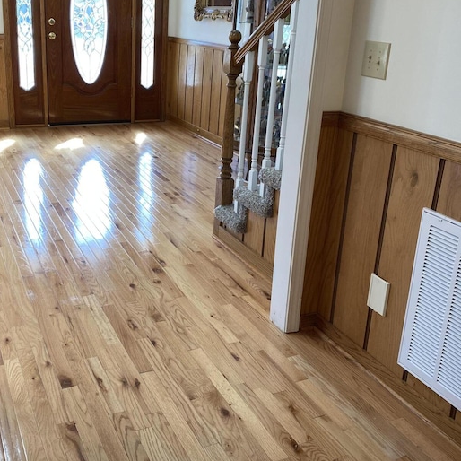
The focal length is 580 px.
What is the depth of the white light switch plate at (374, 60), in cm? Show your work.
Edge pixels: (378, 41), (372, 78)
Physical size ≈ 12.9 cm
Apparent size = √((378 − 372)² + (78 − 41)²) = 37 px
Depth = focal length × physical size / apparent size = 580 × 12.9 / 37 = 202.2 cm
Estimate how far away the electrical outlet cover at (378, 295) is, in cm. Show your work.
Edge pixels: (380, 277), (375, 312)
Physical size ≈ 12.5 cm
Apparent size = √((380 − 375)² + (312 − 277)²) = 35 px
Depth = focal length × physical size / apparent size = 580 × 12.5 / 35 = 207.1 cm
